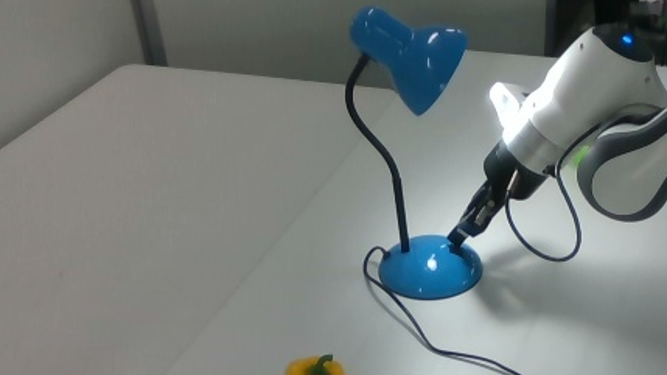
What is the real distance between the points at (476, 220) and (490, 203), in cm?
2.8
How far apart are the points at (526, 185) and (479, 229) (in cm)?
7.8
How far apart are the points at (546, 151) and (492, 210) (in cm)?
11.3
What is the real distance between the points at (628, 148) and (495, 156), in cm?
21.0
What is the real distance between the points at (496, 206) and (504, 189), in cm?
2.7
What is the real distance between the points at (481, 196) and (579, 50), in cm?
23.6
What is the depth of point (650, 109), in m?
1.038
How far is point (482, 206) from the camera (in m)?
1.166
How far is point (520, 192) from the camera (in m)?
1.147
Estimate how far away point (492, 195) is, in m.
1.156
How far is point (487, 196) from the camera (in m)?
1.160
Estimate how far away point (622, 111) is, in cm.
104.8
